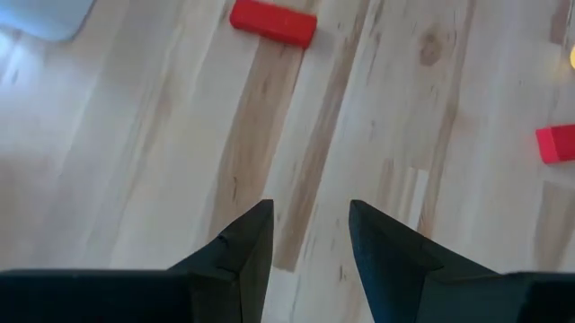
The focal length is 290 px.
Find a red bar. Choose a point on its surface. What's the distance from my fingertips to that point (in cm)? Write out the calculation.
Where the fingertips would meet: at (316, 215), depth ~ 11.0 cm
Red bar: at (555, 137), depth ~ 23.2 cm
Ahead = object depth - fingertip depth = 23.2 - 11.0 = 12.2 cm
Right of the fingertips ~ 20.5 cm
Down from the fingertips ~ -4.1 cm
Straight-line distance = sqrt(ahead**2 + right**2 + down**2) = sqrt(12.2**2 + 20.5**2 + (-4.1)**2) = 24.2 cm
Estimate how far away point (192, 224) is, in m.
0.247
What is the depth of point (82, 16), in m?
0.269
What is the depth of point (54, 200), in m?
0.253
